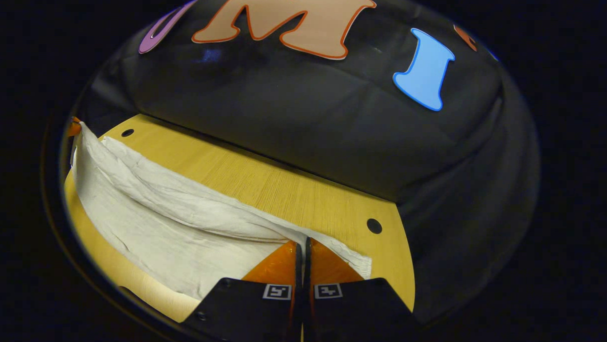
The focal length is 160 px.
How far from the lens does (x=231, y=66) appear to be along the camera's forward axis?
26.7cm

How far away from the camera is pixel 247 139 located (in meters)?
0.400

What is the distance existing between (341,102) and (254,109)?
0.201 meters

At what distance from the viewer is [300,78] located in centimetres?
28.9

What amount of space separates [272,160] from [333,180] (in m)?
0.192

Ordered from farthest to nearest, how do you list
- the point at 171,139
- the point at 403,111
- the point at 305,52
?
the point at 171,139 > the point at 403,111 > the point at 305,52

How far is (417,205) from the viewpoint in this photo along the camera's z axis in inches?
20.49

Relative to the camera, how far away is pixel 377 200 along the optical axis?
1.618ft

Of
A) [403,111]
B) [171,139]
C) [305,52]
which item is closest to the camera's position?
[305,52]

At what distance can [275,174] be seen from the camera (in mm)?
424

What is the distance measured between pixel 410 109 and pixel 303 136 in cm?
28.8

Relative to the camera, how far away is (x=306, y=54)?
9.91 inches

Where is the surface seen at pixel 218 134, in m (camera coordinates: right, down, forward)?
(-0.242, -0.116, 0.400)

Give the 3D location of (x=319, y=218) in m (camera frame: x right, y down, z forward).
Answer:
(0.037, 0.124, 0.353)

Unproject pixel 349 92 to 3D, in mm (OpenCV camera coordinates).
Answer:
(101, -194, 301)

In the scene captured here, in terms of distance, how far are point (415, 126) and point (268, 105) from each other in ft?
1.236

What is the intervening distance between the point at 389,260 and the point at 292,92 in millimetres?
506

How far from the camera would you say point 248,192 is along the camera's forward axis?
344 mm

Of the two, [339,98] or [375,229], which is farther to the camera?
[375,229]

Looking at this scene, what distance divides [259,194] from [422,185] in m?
0.552

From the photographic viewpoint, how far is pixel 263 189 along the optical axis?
0.368 m

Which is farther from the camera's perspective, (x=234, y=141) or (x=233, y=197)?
(x=234, y=141)

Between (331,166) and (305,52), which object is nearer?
(305,52)
